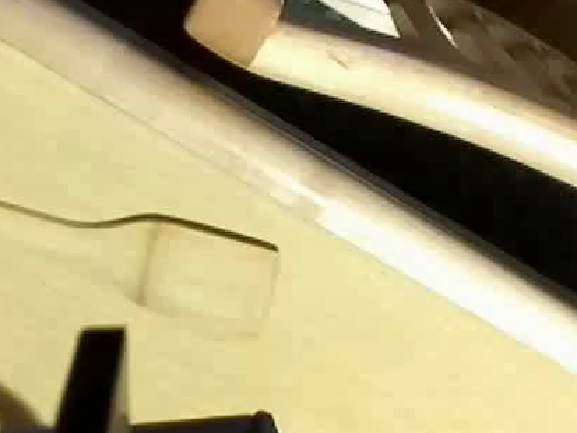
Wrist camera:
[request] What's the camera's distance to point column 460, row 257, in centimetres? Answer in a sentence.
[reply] The estimated depth of point column 460, row 257 from the camera is 56.9 cm.
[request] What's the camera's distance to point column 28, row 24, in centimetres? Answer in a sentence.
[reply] The estimated depth of point column 28, row 24 from the camera is 52.4 cm.
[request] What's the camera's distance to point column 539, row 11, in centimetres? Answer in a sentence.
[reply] The estimated depth of point column 539, row 11 from the camera is 133.9 cm.
